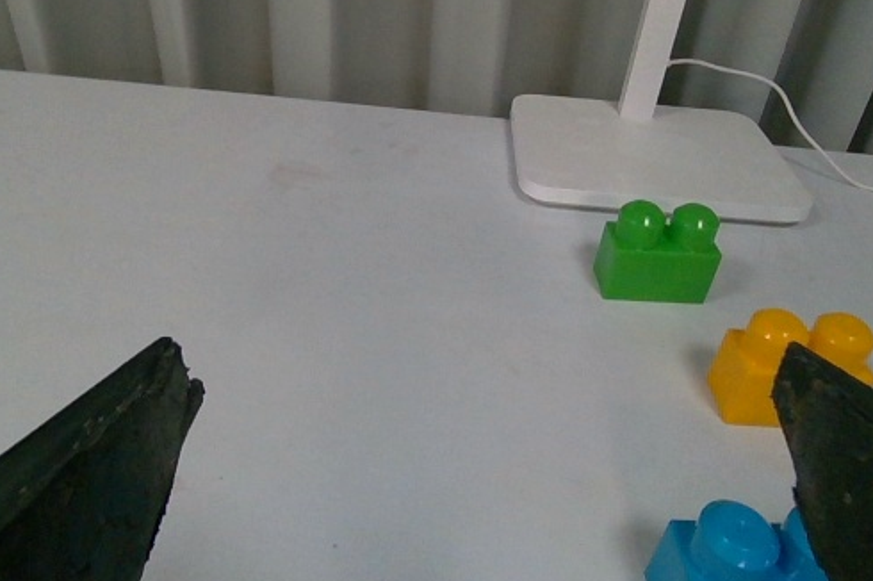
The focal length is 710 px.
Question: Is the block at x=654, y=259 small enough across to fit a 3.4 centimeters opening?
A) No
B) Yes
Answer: A)

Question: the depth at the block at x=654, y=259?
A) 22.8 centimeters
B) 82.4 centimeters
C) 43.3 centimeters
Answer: C)

